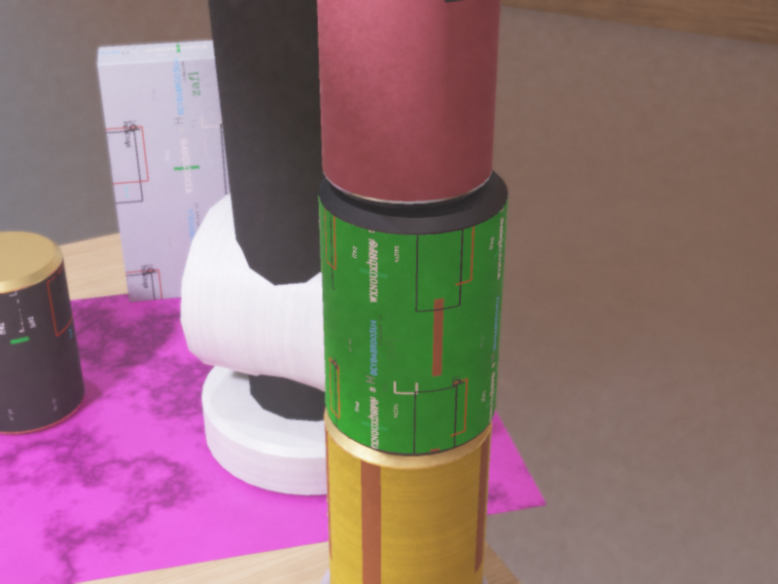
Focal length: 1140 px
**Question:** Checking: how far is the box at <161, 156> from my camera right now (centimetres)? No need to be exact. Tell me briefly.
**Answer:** Roughly 80 centimeters from the viewpoint.

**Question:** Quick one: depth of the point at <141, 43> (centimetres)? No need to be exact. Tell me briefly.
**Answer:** Approximately 354 centimeters.

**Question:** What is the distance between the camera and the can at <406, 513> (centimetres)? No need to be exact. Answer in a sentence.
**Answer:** I'd estimate 48 centimeters.

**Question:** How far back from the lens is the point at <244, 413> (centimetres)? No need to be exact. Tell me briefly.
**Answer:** Close to 68 centimeters.

